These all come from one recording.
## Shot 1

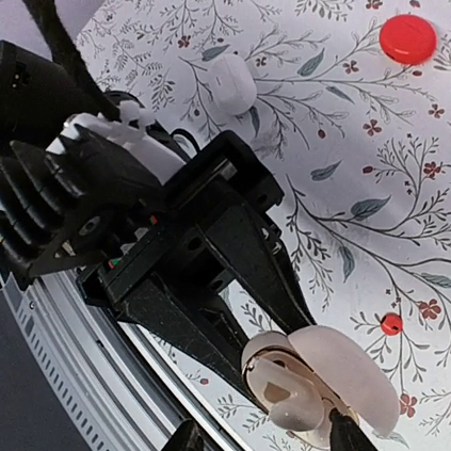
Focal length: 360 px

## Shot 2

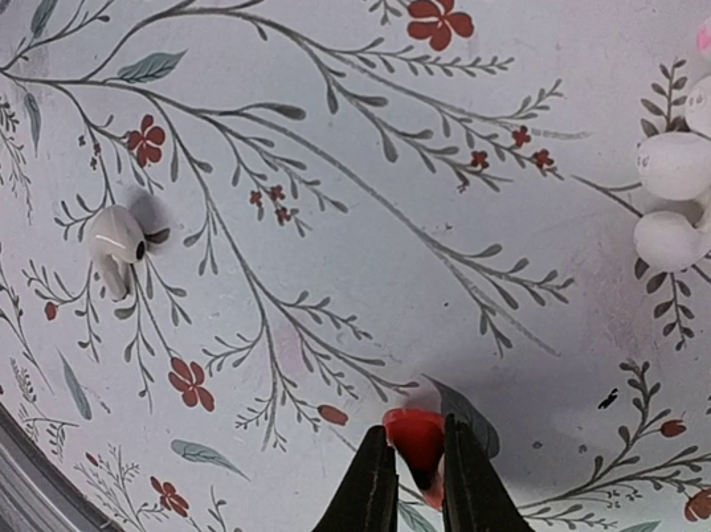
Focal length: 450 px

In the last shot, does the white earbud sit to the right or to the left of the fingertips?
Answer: Left.
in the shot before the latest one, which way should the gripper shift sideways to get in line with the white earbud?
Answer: Right.
